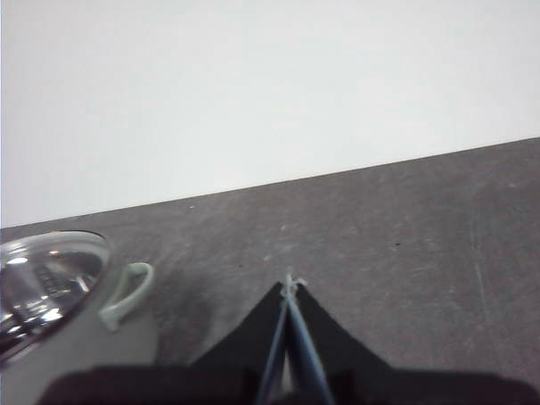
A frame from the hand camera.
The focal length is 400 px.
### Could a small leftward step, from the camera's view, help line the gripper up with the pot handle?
Yes.

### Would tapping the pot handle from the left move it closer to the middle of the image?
Yes.

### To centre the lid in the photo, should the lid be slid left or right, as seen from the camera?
Right.

